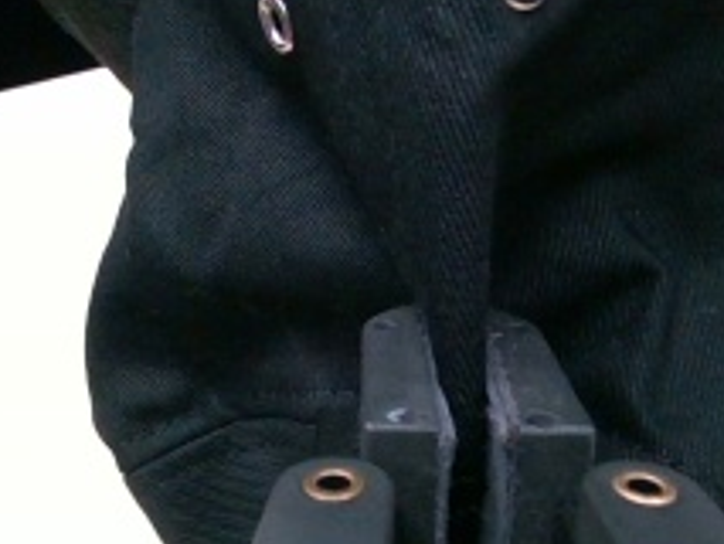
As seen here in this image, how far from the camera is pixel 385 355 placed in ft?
0.29

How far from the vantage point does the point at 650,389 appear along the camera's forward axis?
0.329 ft

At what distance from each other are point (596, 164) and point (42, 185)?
1.355 ft

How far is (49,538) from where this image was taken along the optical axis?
0.22 meters

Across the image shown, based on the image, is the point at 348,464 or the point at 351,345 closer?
the point at 348,464

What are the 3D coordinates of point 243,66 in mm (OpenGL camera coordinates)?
(-18, 31, -115)

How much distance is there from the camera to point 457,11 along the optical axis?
0.08 metres

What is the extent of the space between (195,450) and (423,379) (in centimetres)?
5.1

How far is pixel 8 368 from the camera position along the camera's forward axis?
29.2 cm

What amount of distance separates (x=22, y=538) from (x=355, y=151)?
0.19 metres

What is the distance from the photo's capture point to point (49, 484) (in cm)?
23.8

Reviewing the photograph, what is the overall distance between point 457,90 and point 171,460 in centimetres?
7.6

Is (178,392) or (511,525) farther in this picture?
(178,392)

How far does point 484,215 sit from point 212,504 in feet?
0.21

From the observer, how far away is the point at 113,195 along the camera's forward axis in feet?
1.40

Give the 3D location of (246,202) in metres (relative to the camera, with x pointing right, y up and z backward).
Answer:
(-0.017, 0.010, -0.112)

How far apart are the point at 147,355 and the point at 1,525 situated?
135 mm

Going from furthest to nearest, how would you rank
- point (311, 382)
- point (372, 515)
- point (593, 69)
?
point (311, 382)
point (593, 69)
point (372, 515)

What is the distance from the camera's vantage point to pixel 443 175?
0.09 meters

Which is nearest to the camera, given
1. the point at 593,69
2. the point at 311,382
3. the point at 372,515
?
the point at 372,515

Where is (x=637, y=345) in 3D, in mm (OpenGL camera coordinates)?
(38, -10, -100)

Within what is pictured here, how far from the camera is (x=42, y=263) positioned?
1.192ft
